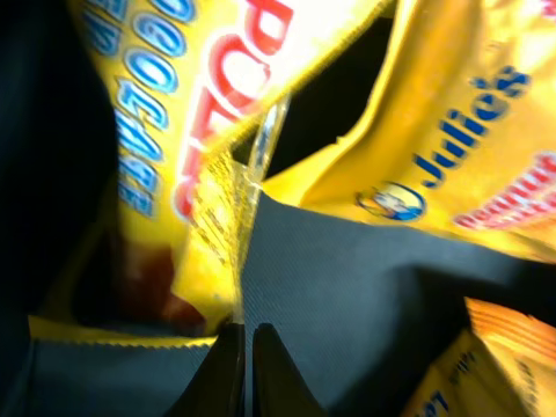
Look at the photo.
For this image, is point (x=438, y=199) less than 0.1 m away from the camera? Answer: yes
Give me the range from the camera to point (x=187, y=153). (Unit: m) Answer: about 0.067 m
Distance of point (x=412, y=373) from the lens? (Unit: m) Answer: about 0.127 m
